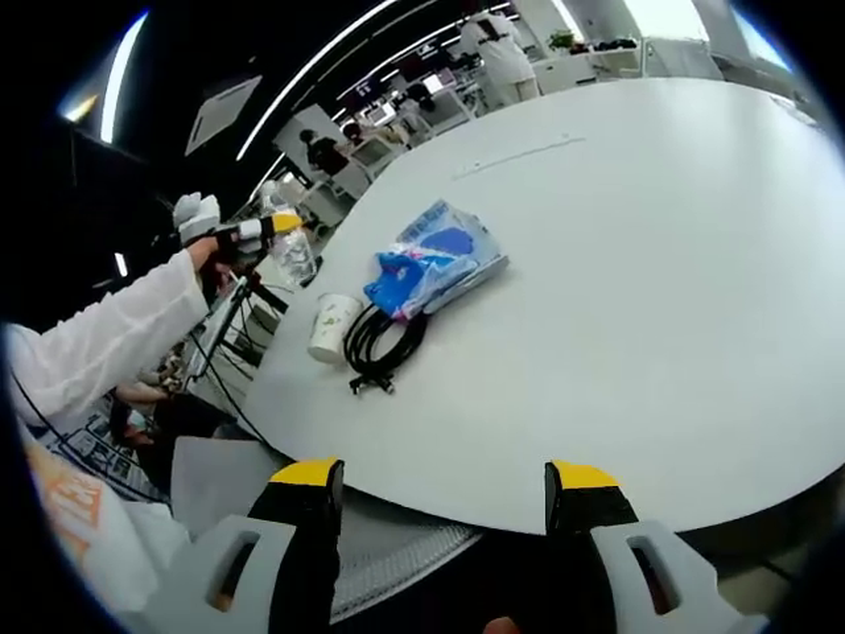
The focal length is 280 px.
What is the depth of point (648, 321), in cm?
17.0
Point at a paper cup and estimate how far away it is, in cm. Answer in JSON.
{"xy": [333, 326], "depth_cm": 33.2}
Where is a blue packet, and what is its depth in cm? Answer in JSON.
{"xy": [433, 264], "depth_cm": 26.6}
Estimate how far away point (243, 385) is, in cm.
146.7
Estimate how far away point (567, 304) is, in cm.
22.3
